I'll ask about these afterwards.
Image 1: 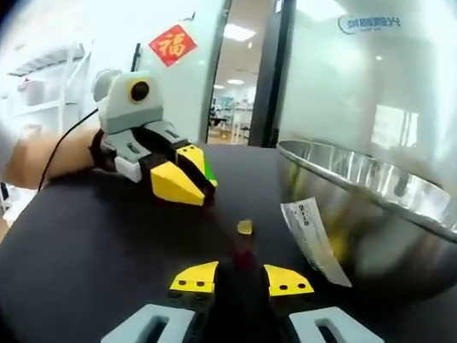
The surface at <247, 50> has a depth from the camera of 158 cm.
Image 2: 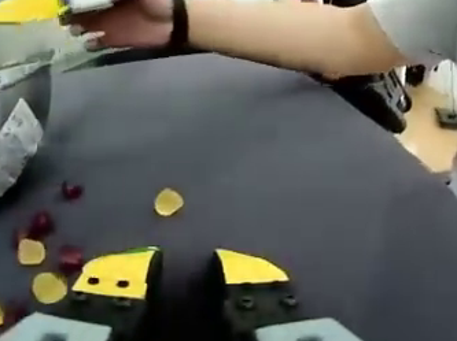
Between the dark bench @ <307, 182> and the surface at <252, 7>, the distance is 21 cm.
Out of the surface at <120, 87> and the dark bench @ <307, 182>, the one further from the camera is the surface at <120, 87>.
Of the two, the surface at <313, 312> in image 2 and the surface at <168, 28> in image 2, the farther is the surface at <168, 28> in image 2.
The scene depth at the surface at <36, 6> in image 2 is 16 cm.
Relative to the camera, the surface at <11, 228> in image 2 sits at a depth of 15 cm.
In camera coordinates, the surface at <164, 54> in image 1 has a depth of 131 cm.
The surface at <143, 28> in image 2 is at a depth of 27 cm.
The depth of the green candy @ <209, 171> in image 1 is 16 cm.
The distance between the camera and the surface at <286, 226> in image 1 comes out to 18 cm.
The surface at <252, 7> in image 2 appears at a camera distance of 29 cm.
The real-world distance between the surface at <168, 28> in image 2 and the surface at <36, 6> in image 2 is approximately 15 cm.
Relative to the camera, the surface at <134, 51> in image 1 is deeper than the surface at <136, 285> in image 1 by 112 cm.
